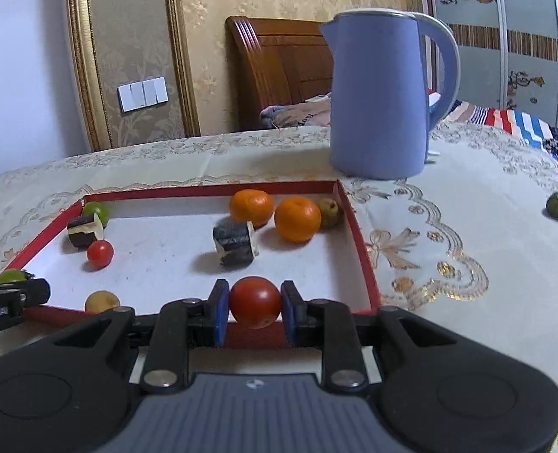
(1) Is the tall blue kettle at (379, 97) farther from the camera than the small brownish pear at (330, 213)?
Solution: Yes
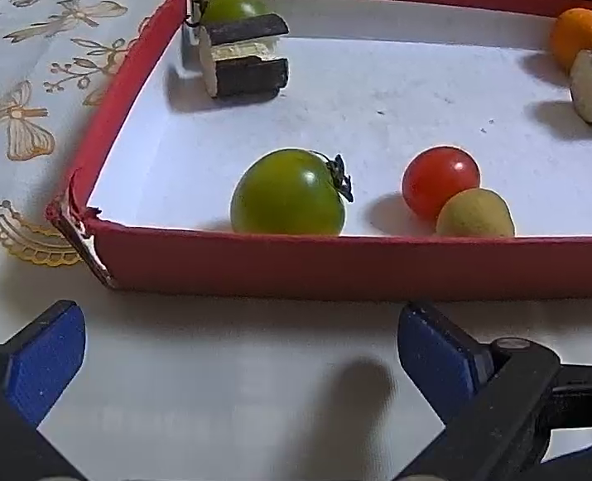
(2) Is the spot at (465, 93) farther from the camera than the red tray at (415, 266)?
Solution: Yes
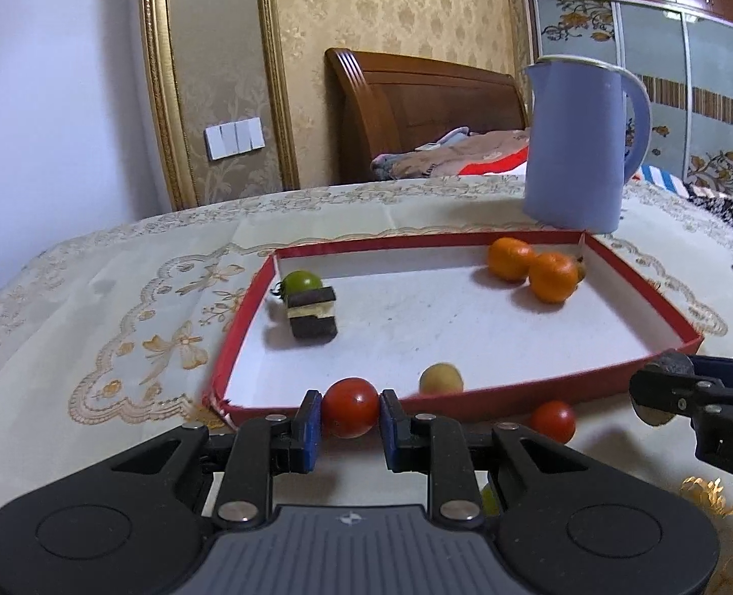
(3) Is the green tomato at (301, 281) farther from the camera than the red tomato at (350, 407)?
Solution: Yes
